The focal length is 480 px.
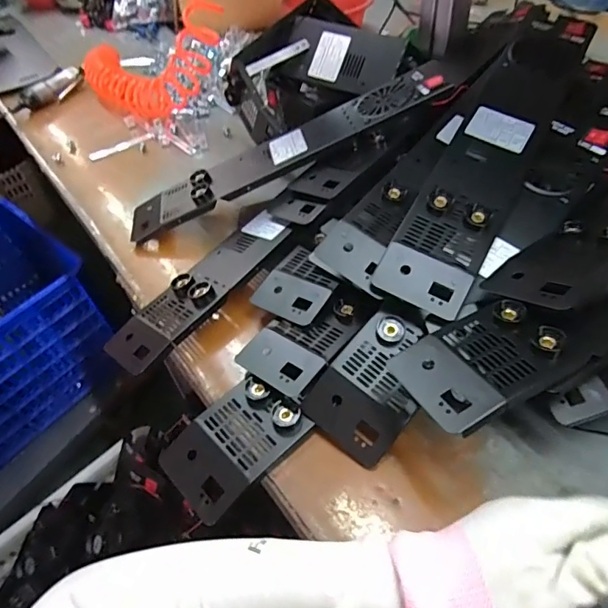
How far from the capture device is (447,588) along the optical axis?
0.773 ft

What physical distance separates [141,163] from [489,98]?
616 millimetres

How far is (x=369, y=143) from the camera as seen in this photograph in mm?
660

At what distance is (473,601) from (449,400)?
180mm

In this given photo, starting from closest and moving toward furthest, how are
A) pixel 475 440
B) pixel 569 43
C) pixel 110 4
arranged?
pixel 475 440 < pixel 569 43 < pixel 110 4

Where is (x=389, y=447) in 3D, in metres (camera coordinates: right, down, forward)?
(0.085, 0.143, 0.478)

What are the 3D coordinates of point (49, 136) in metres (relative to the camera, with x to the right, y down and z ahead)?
(-0.562, -0.370, 1.061)

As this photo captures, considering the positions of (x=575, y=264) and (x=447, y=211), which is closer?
(x=575, y=264)

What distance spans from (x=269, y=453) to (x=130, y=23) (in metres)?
1.38

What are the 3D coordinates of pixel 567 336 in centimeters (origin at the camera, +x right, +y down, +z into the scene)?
(22.7, 2.8, 41.3)

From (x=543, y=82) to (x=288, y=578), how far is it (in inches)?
25.62

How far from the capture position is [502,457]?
468 mm

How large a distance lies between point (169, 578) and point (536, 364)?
32.7 centimetres

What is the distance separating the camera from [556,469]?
0.46 m

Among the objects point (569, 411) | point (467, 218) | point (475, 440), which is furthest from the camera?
point (467, 218)

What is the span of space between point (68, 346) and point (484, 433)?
1.02 meters

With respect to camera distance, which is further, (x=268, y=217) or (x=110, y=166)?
(x=110, y=166)

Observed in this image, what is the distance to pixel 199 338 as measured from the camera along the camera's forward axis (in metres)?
0.62

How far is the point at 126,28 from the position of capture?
1368 mm

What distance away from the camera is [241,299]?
619mm

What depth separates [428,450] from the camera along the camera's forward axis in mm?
485

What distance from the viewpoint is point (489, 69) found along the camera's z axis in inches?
26.00

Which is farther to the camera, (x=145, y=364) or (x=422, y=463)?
(x=145, y=364)
